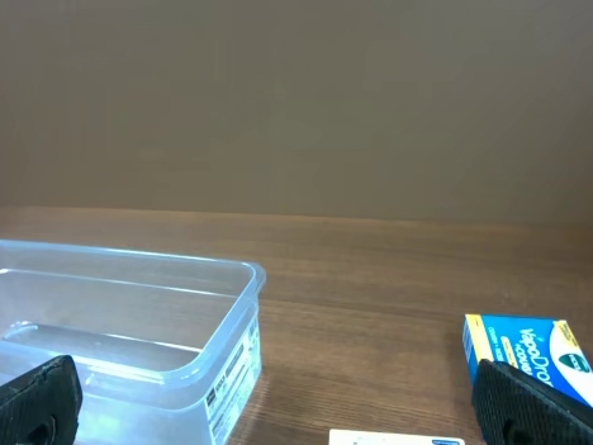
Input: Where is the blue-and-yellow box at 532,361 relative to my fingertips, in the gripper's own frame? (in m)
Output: 0.180 metres right, then 0.144 metres down, then 0.162 metres forward
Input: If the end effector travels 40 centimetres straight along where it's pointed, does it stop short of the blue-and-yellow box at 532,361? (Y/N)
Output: N
